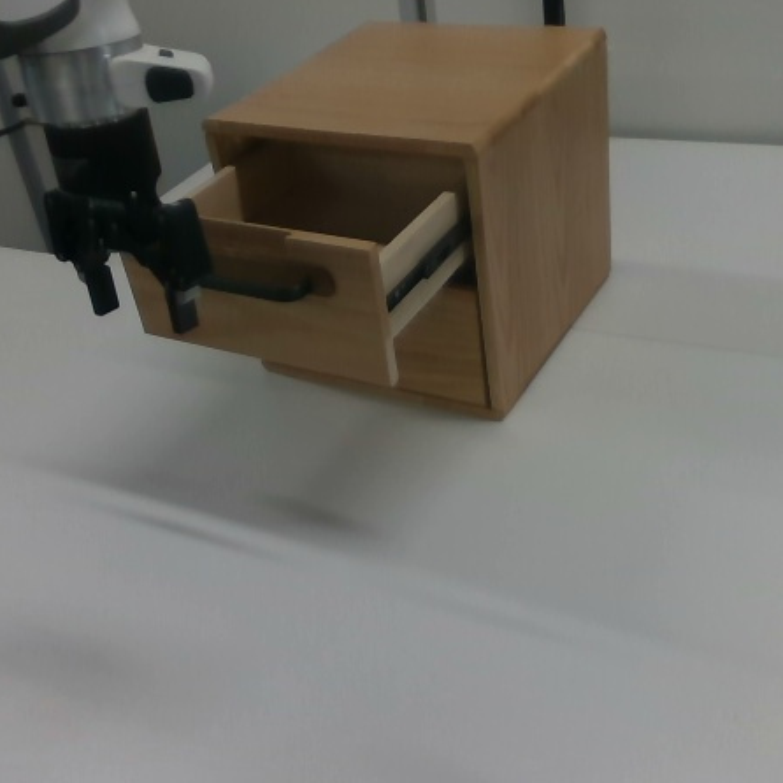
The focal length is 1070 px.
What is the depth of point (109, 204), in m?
0.787
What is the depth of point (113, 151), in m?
0.748
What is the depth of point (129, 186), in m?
0.762
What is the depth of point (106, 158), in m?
0.747
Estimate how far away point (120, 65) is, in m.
0.722
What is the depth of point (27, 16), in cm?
64.4
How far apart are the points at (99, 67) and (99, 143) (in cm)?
5.2
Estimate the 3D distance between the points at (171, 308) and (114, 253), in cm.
6.4
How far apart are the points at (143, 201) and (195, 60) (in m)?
0.107
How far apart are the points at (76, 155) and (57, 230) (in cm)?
11.1
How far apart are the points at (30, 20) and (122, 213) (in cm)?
16.9
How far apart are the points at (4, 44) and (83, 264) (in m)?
0.222
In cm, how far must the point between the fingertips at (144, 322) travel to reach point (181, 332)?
5.0
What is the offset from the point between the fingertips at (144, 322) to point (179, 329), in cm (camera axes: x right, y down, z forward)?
3.5, 0.7, -3.6
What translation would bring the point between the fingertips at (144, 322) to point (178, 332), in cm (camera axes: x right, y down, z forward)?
3.4, 0.9, -3.7
